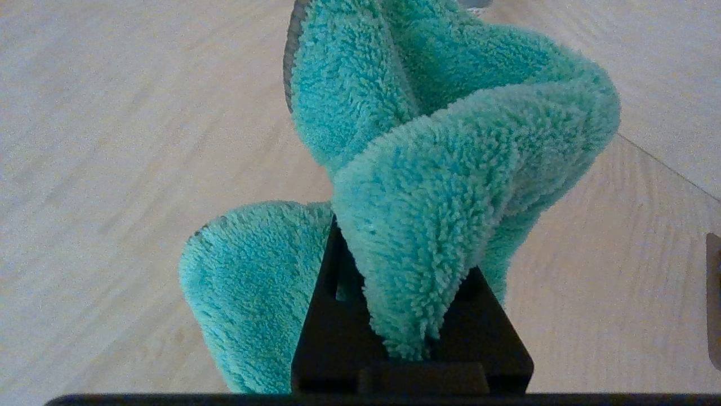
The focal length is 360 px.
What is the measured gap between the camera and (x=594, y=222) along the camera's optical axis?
0.305 meters

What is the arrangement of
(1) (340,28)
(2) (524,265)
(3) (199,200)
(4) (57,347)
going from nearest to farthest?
(1) (340,28)
(4) (57,347)
(3) (199,200)
(2) (524,265)

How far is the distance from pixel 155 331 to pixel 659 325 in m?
0.361

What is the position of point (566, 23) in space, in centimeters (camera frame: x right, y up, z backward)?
(17.3, 15.4, -30.2)

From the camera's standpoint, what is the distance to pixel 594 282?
11.13 inches

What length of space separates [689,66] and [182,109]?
0.390 metres

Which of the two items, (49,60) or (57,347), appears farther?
(49,60)

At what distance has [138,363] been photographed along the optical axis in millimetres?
177

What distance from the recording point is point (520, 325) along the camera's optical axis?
251 millimetres

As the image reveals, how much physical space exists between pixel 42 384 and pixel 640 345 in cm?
37.8

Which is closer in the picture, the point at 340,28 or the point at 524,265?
the point at 340,28

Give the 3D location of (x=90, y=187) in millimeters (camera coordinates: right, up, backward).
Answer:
(-154, 10, -202)

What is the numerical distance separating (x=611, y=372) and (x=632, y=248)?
11.0 centimetres

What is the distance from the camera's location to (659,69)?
29.8 cm

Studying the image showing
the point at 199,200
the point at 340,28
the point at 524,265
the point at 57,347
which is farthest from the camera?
the point at 524,265

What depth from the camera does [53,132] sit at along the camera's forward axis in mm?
208

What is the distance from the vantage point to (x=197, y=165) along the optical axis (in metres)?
0.225

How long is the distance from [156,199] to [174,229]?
0.022 m

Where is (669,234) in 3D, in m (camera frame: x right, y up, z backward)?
(0.281, -0.027, -0.325)

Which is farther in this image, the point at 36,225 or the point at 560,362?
the point at 560,362

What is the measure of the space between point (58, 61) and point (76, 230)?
0.116 meters

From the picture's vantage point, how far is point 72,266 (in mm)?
185

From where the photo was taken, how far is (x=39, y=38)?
22.8 cm
